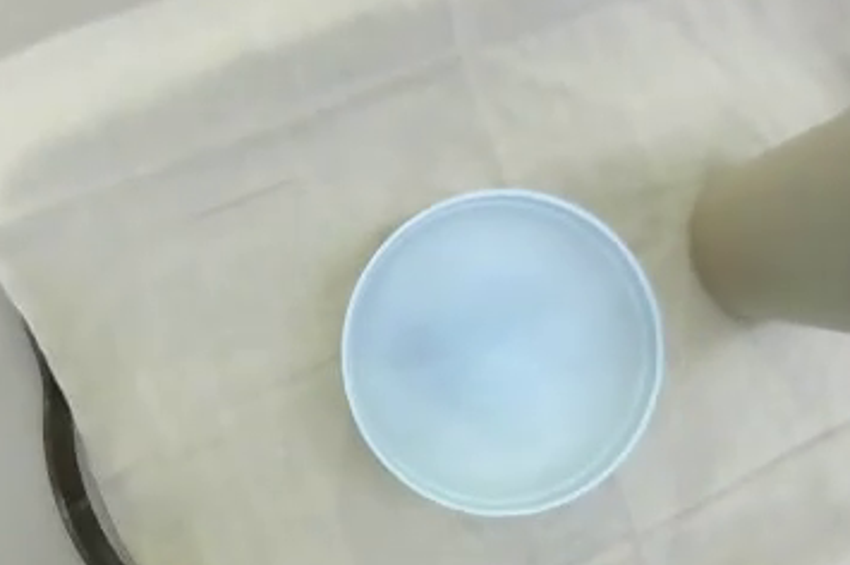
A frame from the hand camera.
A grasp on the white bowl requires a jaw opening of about 12 cm.
